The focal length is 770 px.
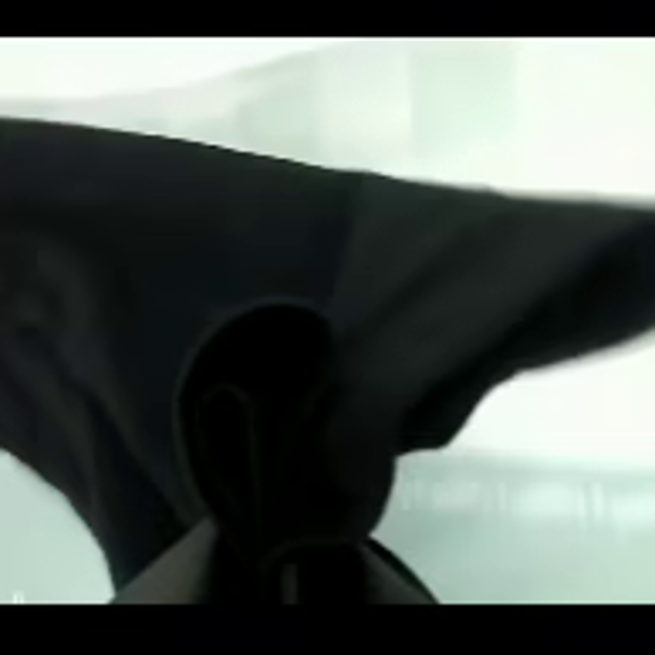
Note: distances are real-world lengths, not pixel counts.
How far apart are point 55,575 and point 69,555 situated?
0.070ft

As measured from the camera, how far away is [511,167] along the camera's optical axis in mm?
298

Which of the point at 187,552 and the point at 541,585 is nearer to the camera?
the point at 187,552

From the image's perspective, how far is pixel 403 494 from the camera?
0.34 metres

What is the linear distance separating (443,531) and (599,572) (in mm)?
62

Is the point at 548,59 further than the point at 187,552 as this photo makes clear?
Yes

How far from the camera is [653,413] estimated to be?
11.39 inches

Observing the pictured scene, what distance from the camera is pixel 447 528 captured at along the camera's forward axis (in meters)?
0.33

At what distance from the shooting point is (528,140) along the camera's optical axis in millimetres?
294

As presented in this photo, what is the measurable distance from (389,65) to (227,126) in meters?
0.08

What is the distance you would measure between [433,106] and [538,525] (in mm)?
170

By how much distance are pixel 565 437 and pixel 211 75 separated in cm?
21.5

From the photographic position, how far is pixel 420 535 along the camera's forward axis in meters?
0.34

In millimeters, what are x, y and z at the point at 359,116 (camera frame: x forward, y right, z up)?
(324, 13, 86)

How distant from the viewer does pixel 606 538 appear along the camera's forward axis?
302mm

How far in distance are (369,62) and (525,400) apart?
0.15 m

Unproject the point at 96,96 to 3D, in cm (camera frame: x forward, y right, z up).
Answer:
(38.3, -11.5, 11.6)

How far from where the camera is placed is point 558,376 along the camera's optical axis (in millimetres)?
302

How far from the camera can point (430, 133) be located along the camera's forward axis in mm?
311

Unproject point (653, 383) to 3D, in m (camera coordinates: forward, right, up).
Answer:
(0.288, 0.116, -0.020)

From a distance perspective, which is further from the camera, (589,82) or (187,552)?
(589,82)
